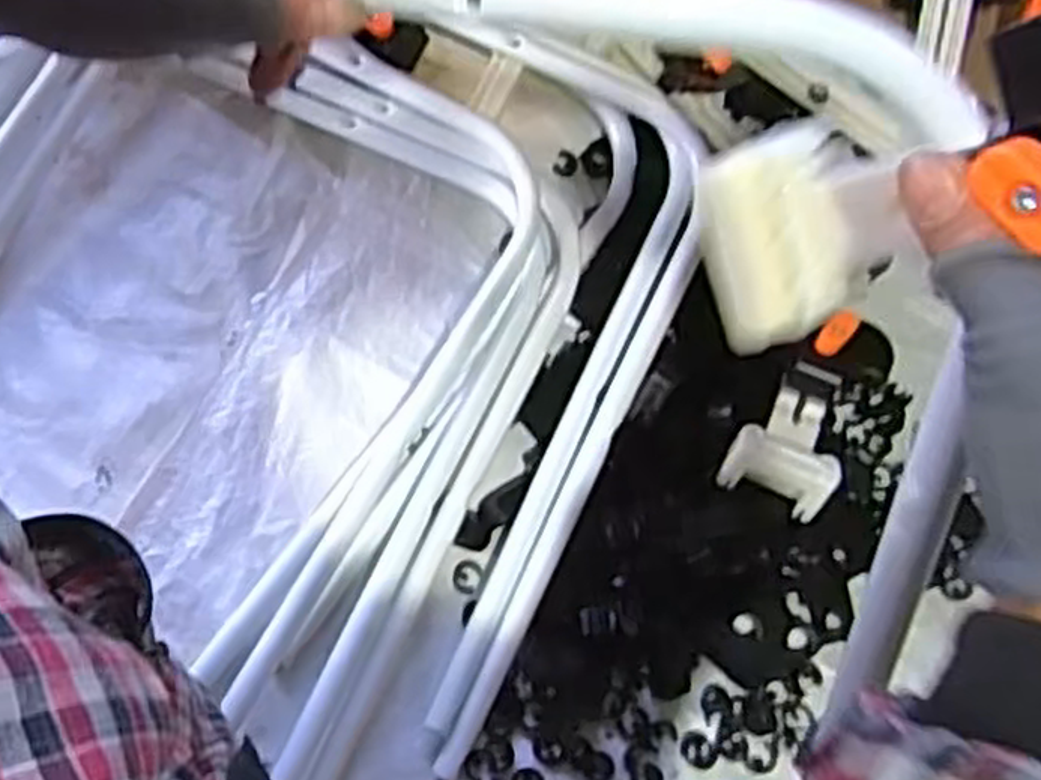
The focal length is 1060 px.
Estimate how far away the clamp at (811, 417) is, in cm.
65.8
